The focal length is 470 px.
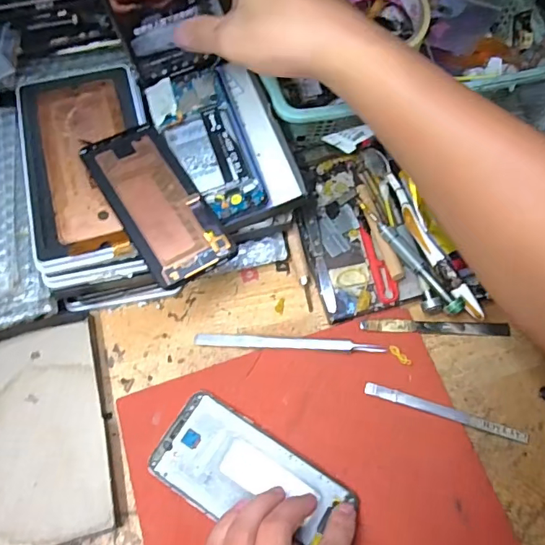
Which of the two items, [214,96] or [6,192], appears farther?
[214,96]

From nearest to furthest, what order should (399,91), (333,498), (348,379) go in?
(399,91) < (333,498) < (348,379)

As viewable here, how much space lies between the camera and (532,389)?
1.264 feet

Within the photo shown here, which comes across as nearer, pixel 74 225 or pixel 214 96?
pixel 74 225

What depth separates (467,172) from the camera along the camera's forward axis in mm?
250

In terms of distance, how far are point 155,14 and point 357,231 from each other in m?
0.25

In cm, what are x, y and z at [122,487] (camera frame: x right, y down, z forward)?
(-11.4, 16.3, 36.0)

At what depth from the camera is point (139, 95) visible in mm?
422

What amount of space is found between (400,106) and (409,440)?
0.25 meters

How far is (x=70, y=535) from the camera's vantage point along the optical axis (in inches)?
13.53

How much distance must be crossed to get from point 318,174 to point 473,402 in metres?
0.25

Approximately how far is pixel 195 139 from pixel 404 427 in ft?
0.95

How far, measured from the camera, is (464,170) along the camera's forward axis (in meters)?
0.25

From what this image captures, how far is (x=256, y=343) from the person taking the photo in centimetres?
39.8

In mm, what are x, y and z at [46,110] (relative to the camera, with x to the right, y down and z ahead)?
(-193, -138, 404)

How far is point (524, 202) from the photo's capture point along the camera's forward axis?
0.24 meters

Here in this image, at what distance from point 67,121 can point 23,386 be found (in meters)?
0.22

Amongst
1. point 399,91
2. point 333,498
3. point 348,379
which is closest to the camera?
point 399,91

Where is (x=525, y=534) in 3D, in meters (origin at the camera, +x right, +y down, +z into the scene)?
(0.184, 0.191, 0.344)

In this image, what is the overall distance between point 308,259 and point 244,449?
0.17 metres

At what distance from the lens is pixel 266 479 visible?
0.35m

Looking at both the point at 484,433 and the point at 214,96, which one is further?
the point at 214,96

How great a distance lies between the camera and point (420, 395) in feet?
1.25
